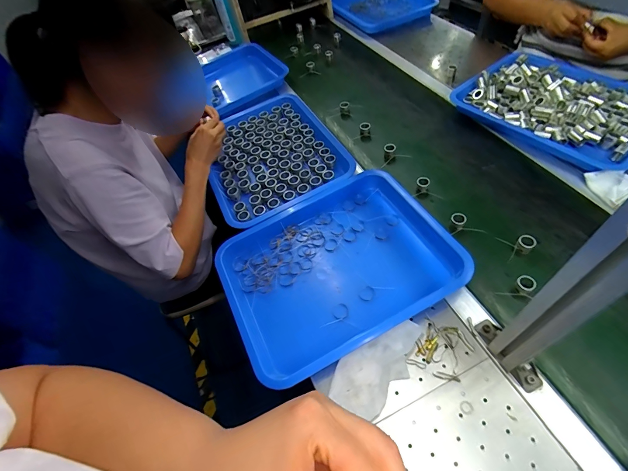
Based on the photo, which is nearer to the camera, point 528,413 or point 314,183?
point 528,413

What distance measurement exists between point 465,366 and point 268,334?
0.999ft

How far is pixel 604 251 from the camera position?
23.8 centimetres

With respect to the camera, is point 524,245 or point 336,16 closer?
point 524,245

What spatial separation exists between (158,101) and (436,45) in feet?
2.625

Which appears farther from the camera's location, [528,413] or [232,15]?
[232,15]

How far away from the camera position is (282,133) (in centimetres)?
77.2

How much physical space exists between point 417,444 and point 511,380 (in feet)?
0.509

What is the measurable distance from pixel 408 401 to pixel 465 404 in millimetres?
74

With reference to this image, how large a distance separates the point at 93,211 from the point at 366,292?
473mm

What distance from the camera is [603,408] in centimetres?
41.1

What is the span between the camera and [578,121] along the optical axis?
25.80 inches

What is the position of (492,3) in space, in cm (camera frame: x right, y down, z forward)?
(49.9, -64.9, 89.8)

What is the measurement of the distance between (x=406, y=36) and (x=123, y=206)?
3.471 ft

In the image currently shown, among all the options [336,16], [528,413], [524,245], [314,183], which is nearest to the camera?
[528,413]

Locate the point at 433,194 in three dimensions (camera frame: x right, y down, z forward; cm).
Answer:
(23.9, -8.3, 64.6)

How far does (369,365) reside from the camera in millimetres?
469

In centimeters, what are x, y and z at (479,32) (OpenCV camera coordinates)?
(105.6, -129.9, 205.7)

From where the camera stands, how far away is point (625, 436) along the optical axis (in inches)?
15.44

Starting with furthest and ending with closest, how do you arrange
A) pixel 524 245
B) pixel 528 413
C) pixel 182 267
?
pixel 182 267 > pixel 524 245 > pixel 528 413

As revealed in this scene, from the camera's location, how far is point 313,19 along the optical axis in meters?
1.108

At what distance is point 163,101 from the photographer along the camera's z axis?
2.933ft

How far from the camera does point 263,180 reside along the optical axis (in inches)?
27.49
